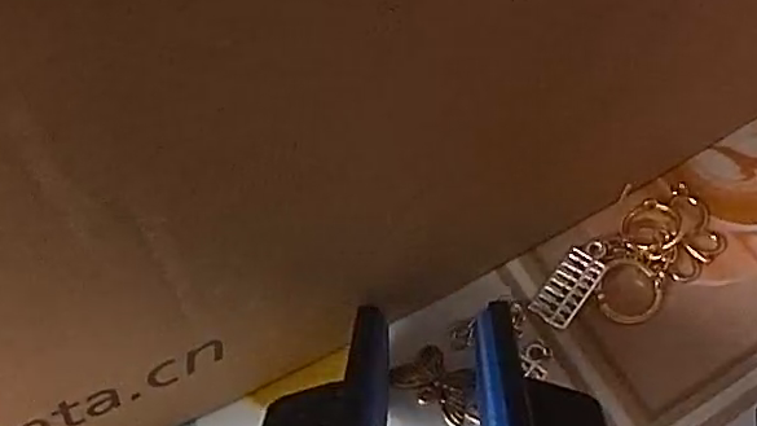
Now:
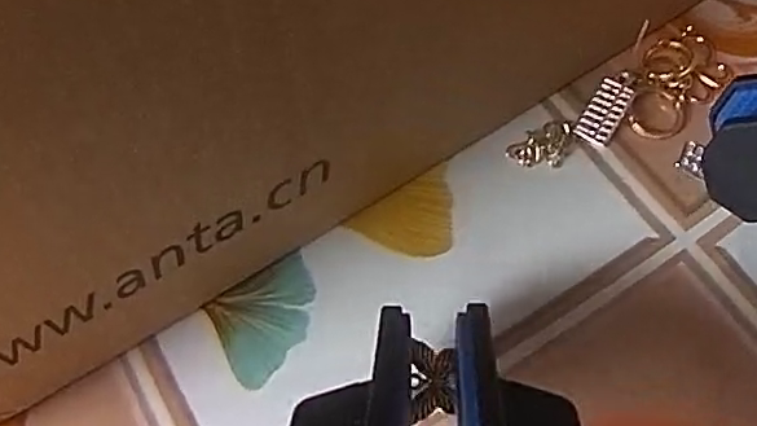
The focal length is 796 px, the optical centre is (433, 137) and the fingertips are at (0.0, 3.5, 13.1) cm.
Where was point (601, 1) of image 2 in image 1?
[573, 156]
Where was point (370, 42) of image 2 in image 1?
[267, 224]
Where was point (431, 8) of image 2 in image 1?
[349, 186]
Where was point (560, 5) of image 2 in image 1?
[523, 172]
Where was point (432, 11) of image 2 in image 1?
[351, 189]
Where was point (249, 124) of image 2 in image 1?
[114, 307]
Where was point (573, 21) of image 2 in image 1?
[538, 180]
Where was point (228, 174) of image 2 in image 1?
[94, 355]
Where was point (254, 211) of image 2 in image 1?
[131, 389]
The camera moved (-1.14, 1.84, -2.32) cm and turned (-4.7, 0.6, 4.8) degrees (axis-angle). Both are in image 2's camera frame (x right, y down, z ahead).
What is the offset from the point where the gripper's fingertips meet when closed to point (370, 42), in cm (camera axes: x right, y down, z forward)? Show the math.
In image 1: (267, 224)
Lens distortion: small
Without the rotation = (267, 224) rotated by (4.7, -0.6, -4.8) degrees = (264, 172)
Parallax in y = 172 - 42 = 130 px
Pixels from centre = 172 - 137 = 35 px
Depth = (focal length * move down - pixels from centre * move ahead) / parallax = (796 * 1.84 - 35 * (-2.32)) / 130 = (1464.64 - (-81.2)) / 130 = 1545.84 / 130 = 11.9 cm
Right of the camera = (x - centre x) * depth / focal length = (370 - 433) * 11.9 / 796 = -0.9 cm
Down from the camera = (y - centre y) * depth / focal length = (42 - 137) * 11.9 / 796 = -1.4 cm
Offset = (right, down, depth) - fingertips = (-0.9, -1.4, 11.9) - (0.0, 3.5, 13.1) = (-0.9, -4.9, -1.2) cm
Between the fingers? no
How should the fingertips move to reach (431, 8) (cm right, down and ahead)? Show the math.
In image 1: (349, 186)
Lens distortion: small
Without the rotation = (349, 186) rotated by (4.7, -0.6, -4.8) degrees = (342, 128)
Parallax in y = 128 - 8 = 120 px
Pixels from centre = 128 - 137 = -9 px
Depth = (focal length * move down - pixels from centre * move ahead) / parallax = (796 * 1.84 - (-9) * (-2.32)) / 120 = (1464.64 - 20.88) / 120 = 1443.76 / 120 = 12.0 cm
Right of the camera = (x - centre x) * depth / focal length = (431 - 433) * 12.0 / 796 = 0.0 cm
Down from the camera = (y - centre y) * depth / focal length = (8 - 137) * 12.0 / 796 = -1.9 cm
Offset = (right, down, depth) - fingertips = (0.0, -1.9, 12.0) - (0.0, 3.5, 13.1) = (0.0, -5.4, -1.1) cm
Between the fingers? no
